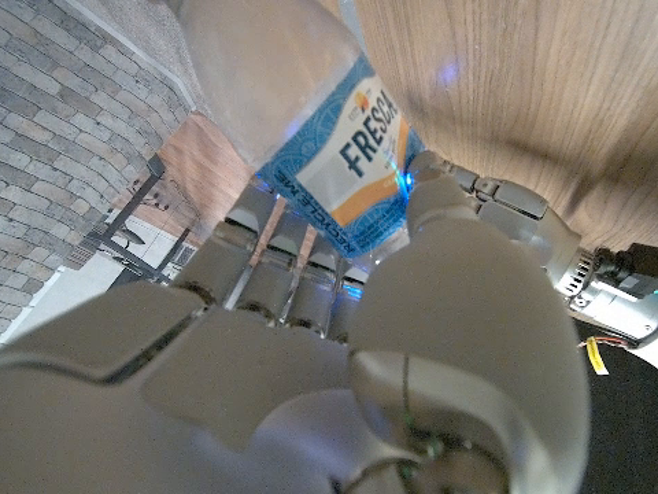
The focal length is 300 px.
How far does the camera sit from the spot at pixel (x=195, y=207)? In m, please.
I'd say 0.598 meters.
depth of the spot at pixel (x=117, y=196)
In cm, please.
49.4 centimeters, roughly.
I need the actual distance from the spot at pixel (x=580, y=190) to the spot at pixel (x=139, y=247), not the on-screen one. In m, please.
It's about 0.637 meters.
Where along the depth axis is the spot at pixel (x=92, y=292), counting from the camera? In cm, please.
It's roughly 52.2 centimeters from the lens.
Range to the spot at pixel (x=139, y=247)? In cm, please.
55.1 centimeters from the camera.
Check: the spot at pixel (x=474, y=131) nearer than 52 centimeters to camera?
yes
